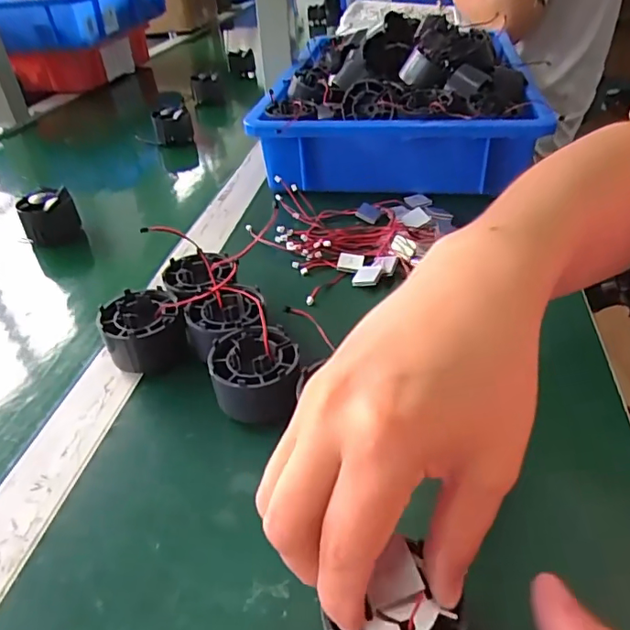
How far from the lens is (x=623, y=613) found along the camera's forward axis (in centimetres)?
37.4

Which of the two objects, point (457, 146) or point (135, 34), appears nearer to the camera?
point (457, 146)

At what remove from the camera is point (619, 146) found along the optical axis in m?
0.292

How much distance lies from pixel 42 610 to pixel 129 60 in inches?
40.97

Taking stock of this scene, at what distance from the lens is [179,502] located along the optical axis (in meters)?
0.277

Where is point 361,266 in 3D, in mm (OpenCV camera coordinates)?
(37, -39, 431)

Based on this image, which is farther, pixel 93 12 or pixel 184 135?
pixel 93 12

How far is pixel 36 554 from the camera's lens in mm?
256

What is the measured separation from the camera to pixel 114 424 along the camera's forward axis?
0.318 meters

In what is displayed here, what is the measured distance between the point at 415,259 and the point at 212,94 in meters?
0.610

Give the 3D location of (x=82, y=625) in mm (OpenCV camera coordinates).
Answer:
(-100, 134, 230)

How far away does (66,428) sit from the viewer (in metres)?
0.322

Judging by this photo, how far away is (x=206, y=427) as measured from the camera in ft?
1.029

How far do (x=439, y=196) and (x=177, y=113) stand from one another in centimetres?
36.9

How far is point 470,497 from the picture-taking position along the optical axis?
0.173 m

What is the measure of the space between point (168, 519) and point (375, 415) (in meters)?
0.166

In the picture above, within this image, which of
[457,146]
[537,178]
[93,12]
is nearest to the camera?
[537,178]

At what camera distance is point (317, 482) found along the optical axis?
6.53 inches

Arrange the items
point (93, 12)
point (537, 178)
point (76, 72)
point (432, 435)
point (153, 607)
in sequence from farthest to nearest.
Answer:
point (76, 72)
point (93, 12)
point (537, 178)
point (153, 607)
point (432, 435)

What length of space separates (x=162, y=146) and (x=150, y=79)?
20.87 inches

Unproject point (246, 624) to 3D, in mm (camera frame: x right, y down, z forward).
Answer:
(-29, 130, 224)

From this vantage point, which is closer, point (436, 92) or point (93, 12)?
point (436, 92)

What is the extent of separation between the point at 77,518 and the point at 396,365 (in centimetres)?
20.1
